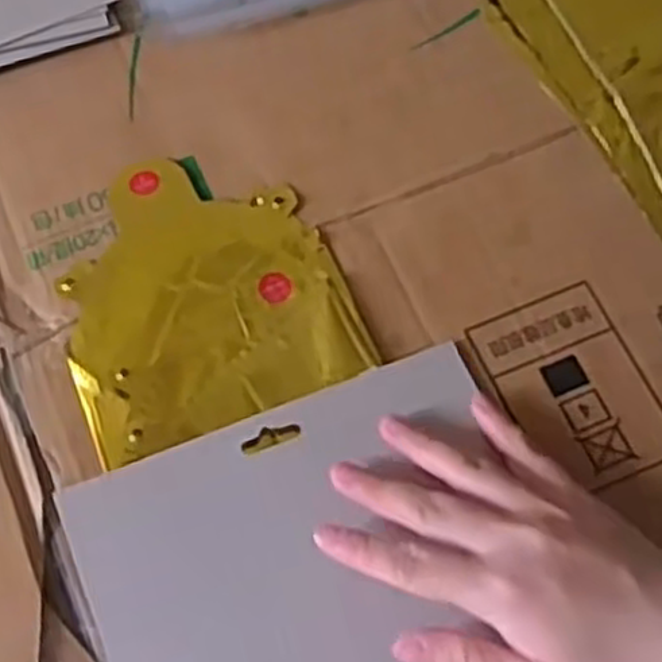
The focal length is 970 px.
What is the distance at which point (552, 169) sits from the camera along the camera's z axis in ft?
1.640

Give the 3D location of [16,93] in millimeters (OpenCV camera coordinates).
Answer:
(-168, -127, 501)

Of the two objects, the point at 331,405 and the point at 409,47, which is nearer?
the point at 331,405

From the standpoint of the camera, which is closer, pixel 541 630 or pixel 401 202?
pixel 541 630

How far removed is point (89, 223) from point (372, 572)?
22.0cm

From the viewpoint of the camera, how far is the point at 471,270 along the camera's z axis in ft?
1.564

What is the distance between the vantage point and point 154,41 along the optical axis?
518 millimetres

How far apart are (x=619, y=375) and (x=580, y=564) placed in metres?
0.118

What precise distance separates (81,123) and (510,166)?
0.222 meters

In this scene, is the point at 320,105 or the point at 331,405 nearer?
the point at 331,405

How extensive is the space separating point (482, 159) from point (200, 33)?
0.547 feet

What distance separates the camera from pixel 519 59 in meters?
0.522

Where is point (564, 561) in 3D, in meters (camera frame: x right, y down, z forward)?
(0.086, 0.086, 0.375)

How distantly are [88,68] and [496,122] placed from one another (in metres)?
0.218

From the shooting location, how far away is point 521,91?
1.689 feet

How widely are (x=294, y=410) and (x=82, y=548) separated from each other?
0.110m

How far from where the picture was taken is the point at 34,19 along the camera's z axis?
0.514 metres

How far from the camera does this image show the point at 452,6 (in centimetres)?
53.7

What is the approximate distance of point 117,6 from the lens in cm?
52.2

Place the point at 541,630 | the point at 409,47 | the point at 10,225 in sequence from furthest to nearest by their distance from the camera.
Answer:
the point at 409,47 > the point at 10,225 > the point at 541,630

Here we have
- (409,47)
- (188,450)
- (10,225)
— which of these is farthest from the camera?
(409,47)

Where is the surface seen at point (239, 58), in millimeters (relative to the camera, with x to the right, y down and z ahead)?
(-50, -147, 517)

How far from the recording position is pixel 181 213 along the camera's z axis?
1.560ft
